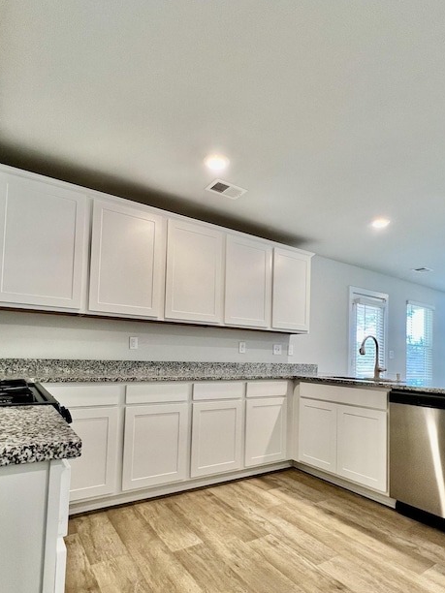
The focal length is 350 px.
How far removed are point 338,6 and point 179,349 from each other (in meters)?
2.52

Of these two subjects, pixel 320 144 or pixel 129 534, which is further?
pixel 320 144

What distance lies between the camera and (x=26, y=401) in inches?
48.7

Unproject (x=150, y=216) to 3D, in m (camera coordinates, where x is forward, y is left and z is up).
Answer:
(2.88, 0.57, 0.61)

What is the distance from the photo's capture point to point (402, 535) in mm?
2033

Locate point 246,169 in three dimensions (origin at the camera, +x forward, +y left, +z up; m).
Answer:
(2.62, -0.17, 0.88)

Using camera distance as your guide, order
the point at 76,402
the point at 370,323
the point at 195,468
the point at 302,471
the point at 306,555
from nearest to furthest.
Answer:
the point at 306,555 → the point at 76,402 → the point at 195,468 → the point at 302,471 → the point at 370,323

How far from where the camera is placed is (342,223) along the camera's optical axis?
11.4 feet

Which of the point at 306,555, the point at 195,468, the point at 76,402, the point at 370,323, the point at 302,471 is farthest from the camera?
the point at 370,323

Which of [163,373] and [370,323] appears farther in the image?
[370,323]

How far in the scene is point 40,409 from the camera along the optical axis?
3.68ft

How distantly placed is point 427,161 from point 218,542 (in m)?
2.77

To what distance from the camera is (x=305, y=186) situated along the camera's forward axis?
2843 mm

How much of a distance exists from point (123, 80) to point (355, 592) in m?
2.72

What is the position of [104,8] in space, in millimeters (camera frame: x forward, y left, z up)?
(1531, 461, 1108)

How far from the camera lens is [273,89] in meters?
1.89

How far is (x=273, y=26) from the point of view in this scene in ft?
5.15

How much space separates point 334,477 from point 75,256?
9.21 ft

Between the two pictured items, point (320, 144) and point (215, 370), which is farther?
point (215, 370)

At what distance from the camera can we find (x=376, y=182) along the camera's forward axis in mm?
2731

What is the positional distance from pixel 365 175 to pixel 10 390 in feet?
8.56

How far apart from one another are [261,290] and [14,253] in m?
2.07

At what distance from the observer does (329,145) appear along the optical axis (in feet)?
7.63
